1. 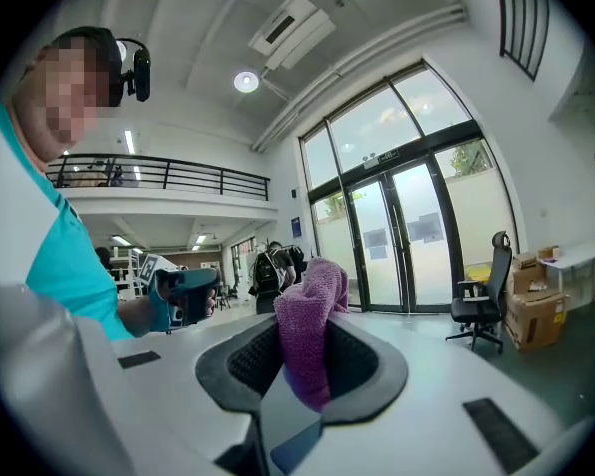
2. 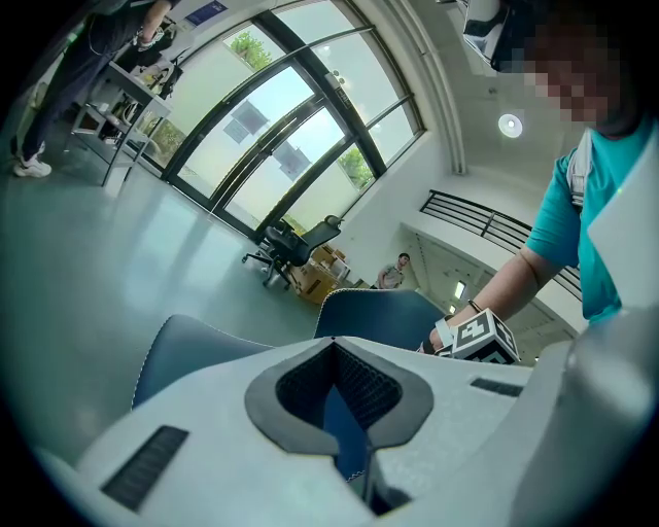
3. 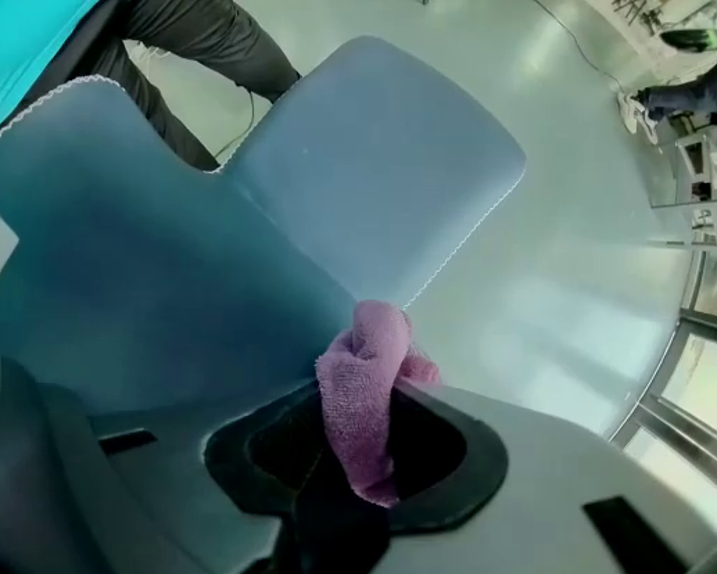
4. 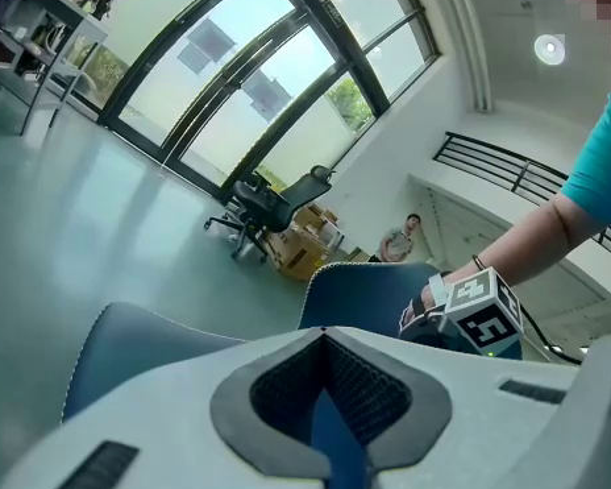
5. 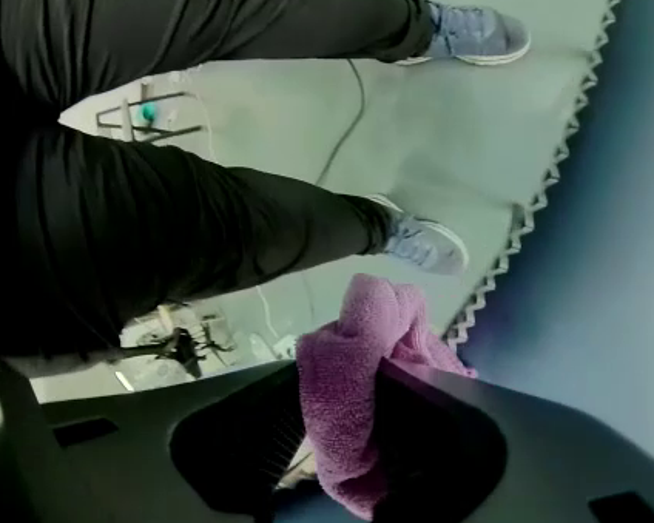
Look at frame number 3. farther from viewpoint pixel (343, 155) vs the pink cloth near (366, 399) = pixel (343, 155)
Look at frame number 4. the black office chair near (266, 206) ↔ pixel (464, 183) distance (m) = 3.0
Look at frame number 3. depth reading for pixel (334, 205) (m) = 0.3
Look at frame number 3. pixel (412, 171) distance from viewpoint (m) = 0.3
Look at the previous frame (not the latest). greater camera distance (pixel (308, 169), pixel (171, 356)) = pixel (308, 169)
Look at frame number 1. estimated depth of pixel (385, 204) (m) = 2.3
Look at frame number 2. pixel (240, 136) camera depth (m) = 1.6
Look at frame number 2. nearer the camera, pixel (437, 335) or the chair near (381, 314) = pixel (437, 335)
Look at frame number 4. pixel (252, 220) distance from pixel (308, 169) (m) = 1.3
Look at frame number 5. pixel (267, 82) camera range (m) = 0.7
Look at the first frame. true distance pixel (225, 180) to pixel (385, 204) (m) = 3.5
